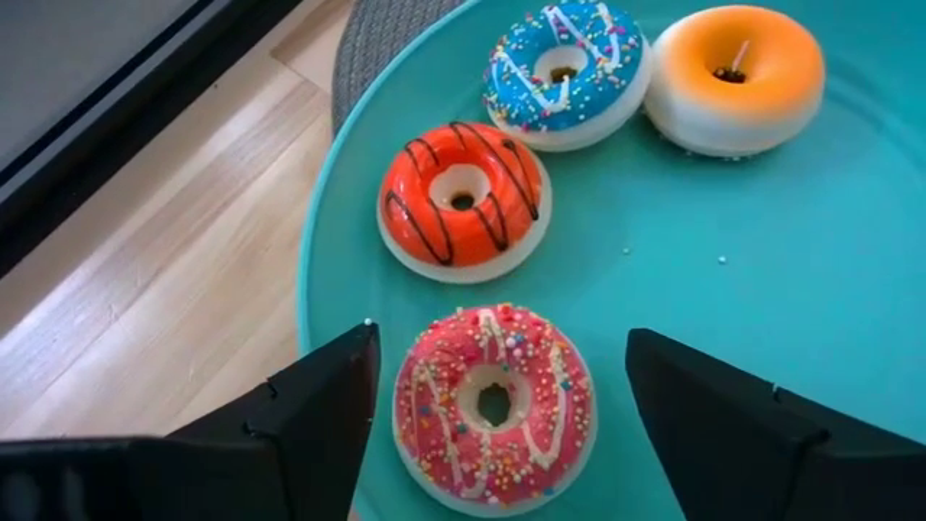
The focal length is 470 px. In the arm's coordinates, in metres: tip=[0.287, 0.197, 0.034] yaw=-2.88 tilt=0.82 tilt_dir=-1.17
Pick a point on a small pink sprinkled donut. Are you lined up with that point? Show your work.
Small pink sprinkled donut: pixel (494, 408)
Spot straight below the gripper: (511, 348)
Error right in the image ≈ -0.005 m
Error up in the image ≈ -0.012 m
Image right, in the arm's axes = (cos(yaw), sin(yaw)) = (cos(-2.88), sin(-2.88)) = (-0.966, -0.259)
Image up, in the arm's axes = (-sin(yaw), cos(yaw)) = (0.259, -0.966)
Move = error right × image right + error up × image up = -0.005 × (-0.966, -0.259) + (-0.012) × (0.259, -0.966) = (0.002, 0.013) m
Goal = tip + move = (0.287, 0.197) + (0.002, 0.013) = (0.289, 0.210) m
Length of the move = √(0.002² + 0.013²) = 0.013 m
Lined up (within 0.02 m)? 0.013 < 0.02, so yes
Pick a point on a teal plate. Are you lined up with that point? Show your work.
Teal plate: pixel (753, 261)
Spot straight below the gripper: (511, 348)
Error right in the image ≈ 0.067 m
Error up in the image ≈ 0.027 m
Image right, in the arm's axes = (cos(yaw), sin(yaw)) = (cos(-2.88), sin(-2.88)) = (-0.966, -0.259)
Image up, in the arm's axes = (-sin(yaw), cos(yaw)) = (0.259, -0.966)
Move = error right × image right + error up × image up = 0.067 × (-0.966, -0.259) + 0.027 × (0.259, -0.966) = (-0.058, -0.043) m
Goal = tip + move = (0.287, 0.197) + (-0.058, -0.043) = (0.229, 0.154) m
Length of the move = √((-0.058)² + (-0.043)²) = 0.072 m
Lined up (within 0.02 m)? 0.072 ≥ 0.02, so no
